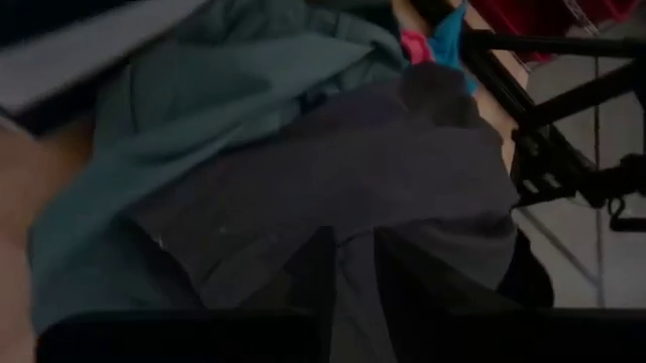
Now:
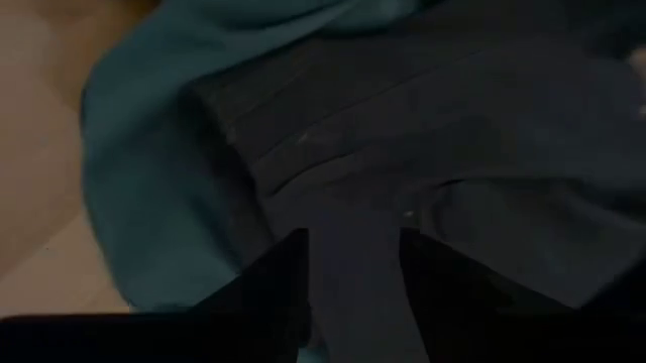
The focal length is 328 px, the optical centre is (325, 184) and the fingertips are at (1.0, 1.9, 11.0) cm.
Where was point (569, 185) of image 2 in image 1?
[432, 223]
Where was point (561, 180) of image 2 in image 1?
[425, 219]
